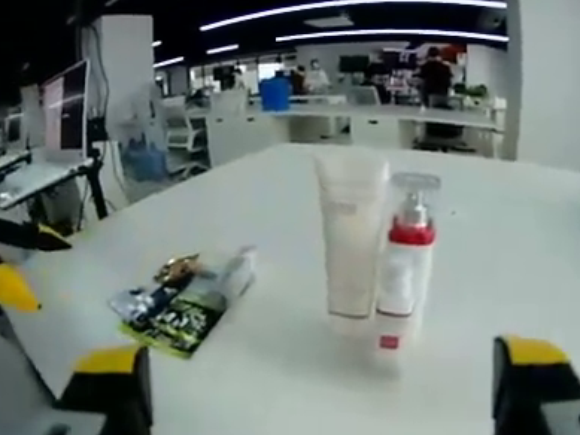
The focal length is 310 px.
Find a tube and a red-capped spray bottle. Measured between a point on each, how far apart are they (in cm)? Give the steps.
Tube: at (351, 178), depth ≈ 24.1 cm
Red-capped spray bottle: at (407, 253), depth ≈ 23.6 cm
Difference across the image ≈ 7.4 cm
Depth difference = 24.1 − 23.6 = 0.5 cm
Total distance = √(difference across the image² + depth difference²) = √(7.4² + 0.5²) = 7.4 cm
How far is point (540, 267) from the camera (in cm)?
37.6
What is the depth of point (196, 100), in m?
3.527
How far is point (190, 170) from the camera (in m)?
3.419
